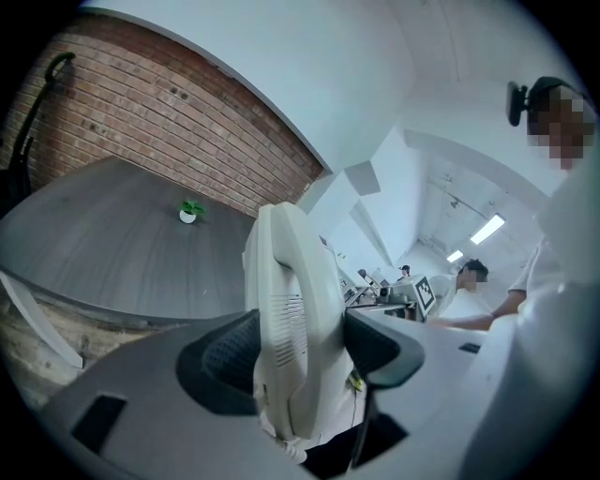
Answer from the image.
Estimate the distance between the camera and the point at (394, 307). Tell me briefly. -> About 21.0 centimetres from the camera.
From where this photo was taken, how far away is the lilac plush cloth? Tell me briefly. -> This photo doesn't show any lilac plush cloth.
